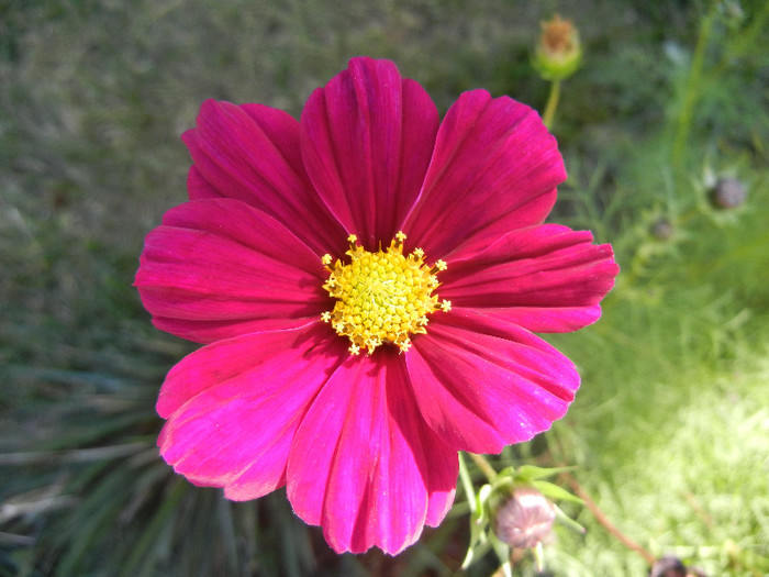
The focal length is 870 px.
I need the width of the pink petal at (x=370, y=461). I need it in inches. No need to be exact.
1 inch
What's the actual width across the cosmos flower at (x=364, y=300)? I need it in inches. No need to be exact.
3 inches
